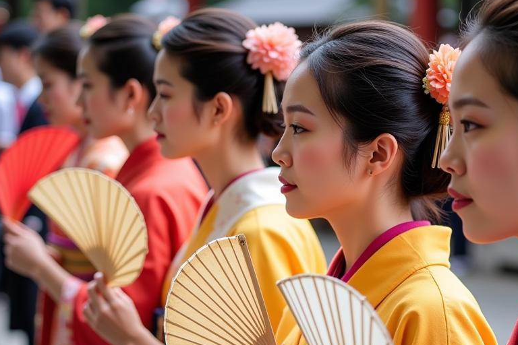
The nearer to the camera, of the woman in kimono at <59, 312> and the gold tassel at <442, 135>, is the gold tassel.
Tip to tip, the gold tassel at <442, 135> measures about 0.08m.
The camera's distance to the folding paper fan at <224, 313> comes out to 1.84m.
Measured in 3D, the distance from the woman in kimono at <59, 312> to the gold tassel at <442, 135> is 1.22m.
